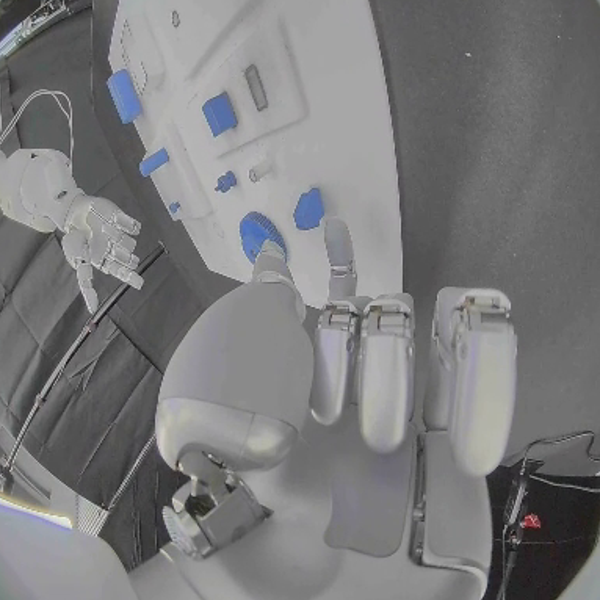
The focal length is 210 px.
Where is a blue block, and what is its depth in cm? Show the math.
Position in the image: (220, 113)
Edge pixels: (213, 98), (225, 128)
Span in the image = √((225 − 213)² + (128 − 98)²) = 32 px
Actual span ≈ 2.0 cm
Distance from the camera = focal length × actual span ÷ span in the image = 210 × 2.0 ÷ 32 = 13.1 cm
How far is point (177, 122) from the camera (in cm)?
19.4
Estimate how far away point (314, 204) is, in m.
0.144
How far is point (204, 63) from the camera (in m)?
0.126
